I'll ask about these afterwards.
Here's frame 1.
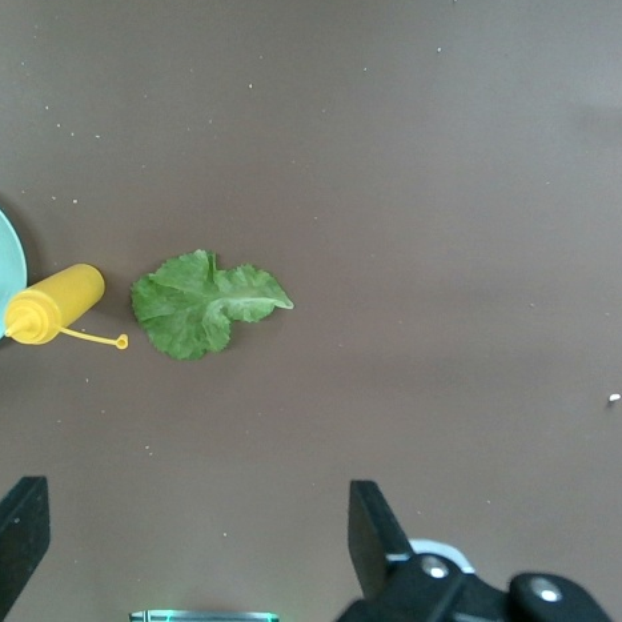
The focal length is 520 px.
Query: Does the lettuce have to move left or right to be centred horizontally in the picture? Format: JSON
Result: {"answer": "right"}
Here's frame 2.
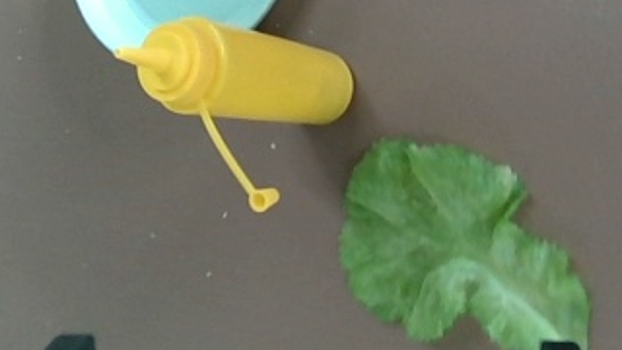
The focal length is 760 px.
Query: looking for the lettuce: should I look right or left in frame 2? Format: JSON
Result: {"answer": "right"}
